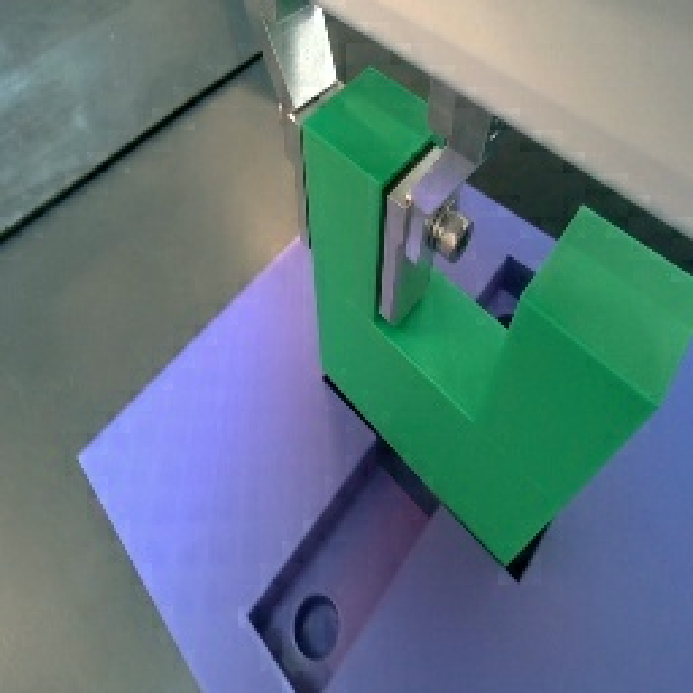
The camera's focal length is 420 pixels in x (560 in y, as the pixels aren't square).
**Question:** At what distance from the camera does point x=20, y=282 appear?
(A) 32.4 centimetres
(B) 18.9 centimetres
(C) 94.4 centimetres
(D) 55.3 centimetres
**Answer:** (A)

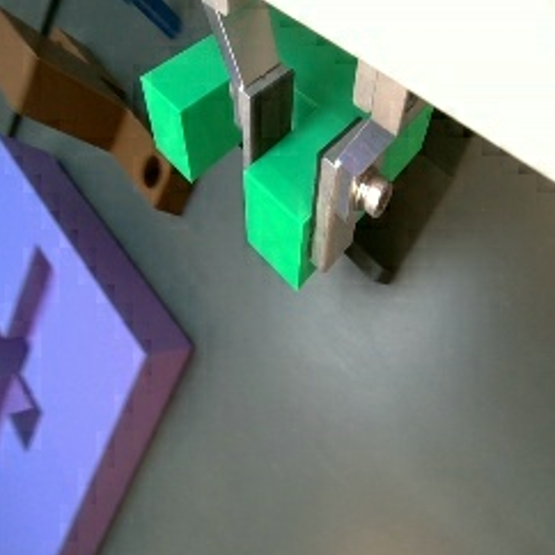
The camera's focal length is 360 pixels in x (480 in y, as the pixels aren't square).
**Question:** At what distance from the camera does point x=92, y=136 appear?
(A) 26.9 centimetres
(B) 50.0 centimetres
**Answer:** (A)

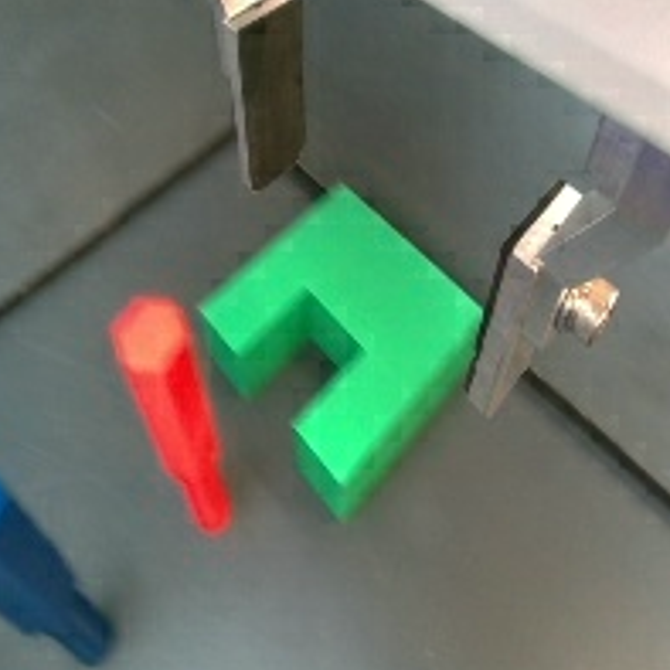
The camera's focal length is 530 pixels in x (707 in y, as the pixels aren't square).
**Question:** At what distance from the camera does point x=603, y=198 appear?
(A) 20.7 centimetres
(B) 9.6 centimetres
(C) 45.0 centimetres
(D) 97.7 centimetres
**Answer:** (B)

